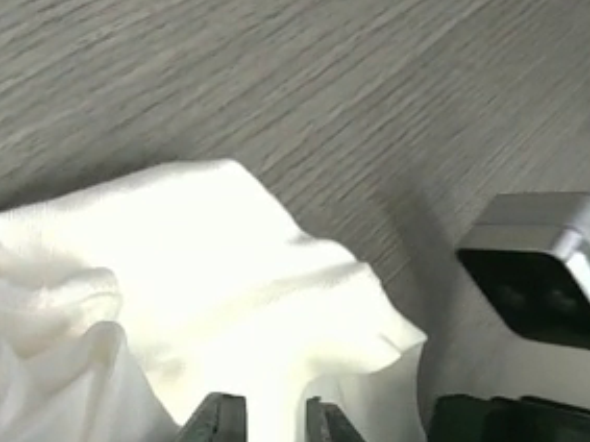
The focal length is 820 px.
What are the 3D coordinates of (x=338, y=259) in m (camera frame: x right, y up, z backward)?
(0.011, -0.010, -0.206)

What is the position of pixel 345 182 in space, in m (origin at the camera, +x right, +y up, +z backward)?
(0.014, 0.010, -0.232)

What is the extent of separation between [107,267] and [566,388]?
0.141 meters

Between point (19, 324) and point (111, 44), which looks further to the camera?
point (111, 44)

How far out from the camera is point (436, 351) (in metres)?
0.268

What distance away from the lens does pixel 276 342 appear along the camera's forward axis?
190mm

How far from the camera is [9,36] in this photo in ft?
0.524

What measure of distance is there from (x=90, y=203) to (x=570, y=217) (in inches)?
4.82

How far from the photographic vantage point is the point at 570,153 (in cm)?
33.2

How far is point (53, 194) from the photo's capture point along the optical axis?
16.7 centimetres

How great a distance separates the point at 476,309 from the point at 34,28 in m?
0.181

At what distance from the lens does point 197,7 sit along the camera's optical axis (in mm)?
193

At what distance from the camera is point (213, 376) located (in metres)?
0.177

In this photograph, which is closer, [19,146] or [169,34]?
[19,146]

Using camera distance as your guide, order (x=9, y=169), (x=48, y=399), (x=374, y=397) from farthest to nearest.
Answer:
(x=374, y=397) → (x=9, y=169) → (x=48, y=399)

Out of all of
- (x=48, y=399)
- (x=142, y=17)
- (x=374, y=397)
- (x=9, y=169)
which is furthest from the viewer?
(x=374, y=397)

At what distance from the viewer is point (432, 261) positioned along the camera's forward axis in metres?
0.264

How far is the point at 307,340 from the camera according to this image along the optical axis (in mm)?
197

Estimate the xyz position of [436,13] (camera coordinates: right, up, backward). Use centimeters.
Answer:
(4.4, 6.3, -26.2)

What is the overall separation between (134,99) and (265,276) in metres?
0.049

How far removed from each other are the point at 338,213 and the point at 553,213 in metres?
0.057

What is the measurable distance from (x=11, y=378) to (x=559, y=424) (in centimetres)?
13.7
